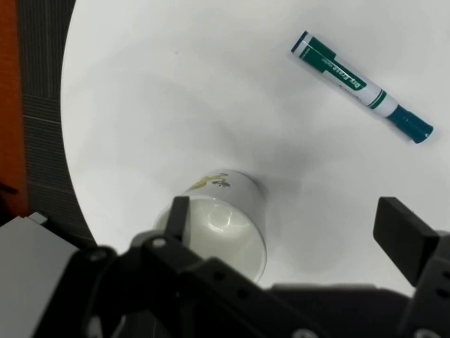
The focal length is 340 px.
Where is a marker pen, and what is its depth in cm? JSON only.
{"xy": [311, 50], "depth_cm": 27.6}
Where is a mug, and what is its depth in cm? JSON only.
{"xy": [223, 235], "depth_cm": 36.3}
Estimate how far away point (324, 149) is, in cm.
31.3
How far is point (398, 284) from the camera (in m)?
0.34
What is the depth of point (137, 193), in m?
0.36
